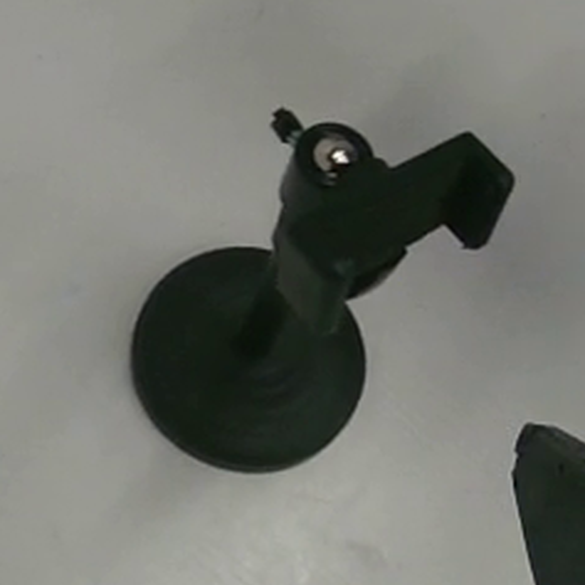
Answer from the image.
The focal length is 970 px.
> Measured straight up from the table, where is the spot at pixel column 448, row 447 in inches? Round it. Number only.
0
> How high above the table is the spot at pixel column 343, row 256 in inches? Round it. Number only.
8
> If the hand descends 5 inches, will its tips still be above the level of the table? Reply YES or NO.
YES.
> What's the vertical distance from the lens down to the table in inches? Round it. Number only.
17
